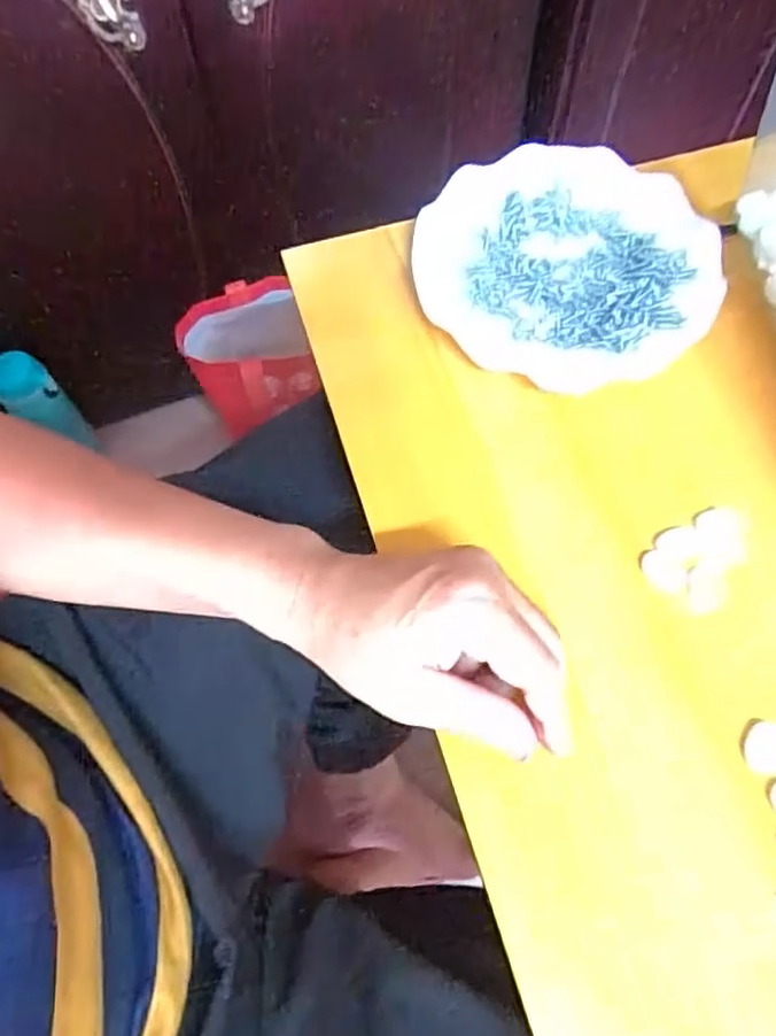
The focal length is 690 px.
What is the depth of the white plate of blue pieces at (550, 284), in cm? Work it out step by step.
Endpoints: (411, 268), (723, 268)
Actual span ≈ 19.6 cm
Span in the image = 723 − 411 = 312 px
Depth = focal length × actual span ÷ span in the image = 690 × 19.6 ÷ 312 = 43.3 cm
